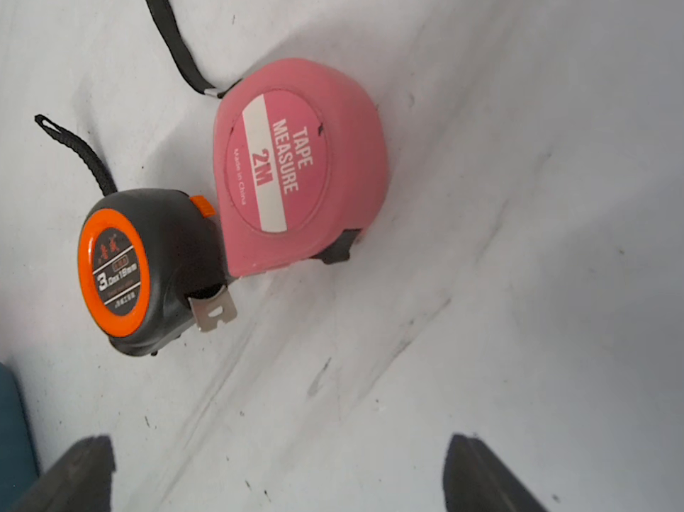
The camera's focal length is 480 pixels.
Q1. To center the tape measure at 298,141 on the gripper's axis, what sideways and vertical motion is required, in cm? Count left and down as positive.
A1. -0.5, -3.8

Q2. Would the hand remain short of the tape measure at 298,141 following a 4 cm forward move along its axis?
A2. Yes.

